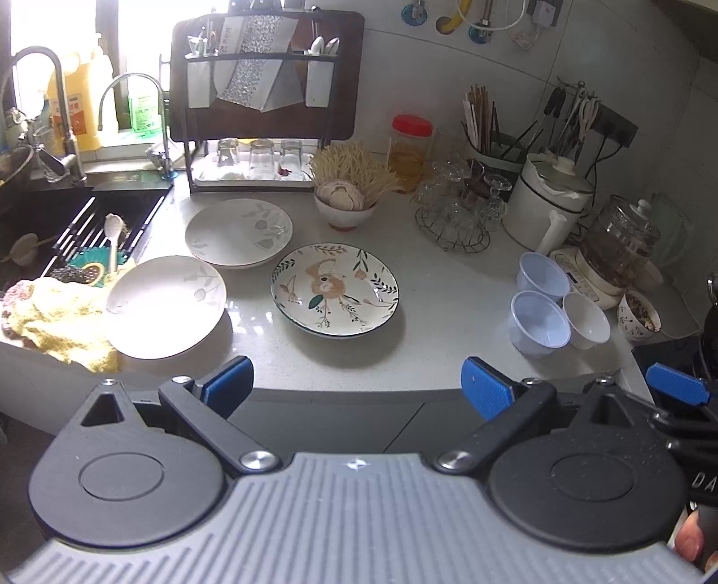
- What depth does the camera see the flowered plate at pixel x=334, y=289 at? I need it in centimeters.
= 50.7
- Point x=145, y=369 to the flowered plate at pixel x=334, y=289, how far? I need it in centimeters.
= 29.7
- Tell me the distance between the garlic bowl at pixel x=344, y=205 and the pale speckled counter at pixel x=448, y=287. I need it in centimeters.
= 22.7
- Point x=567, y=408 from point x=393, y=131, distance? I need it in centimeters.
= 71.8
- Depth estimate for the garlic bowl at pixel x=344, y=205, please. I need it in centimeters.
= 55.8
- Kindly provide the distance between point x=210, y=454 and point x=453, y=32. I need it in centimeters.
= 82.8
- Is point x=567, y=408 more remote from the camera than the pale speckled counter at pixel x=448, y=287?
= no
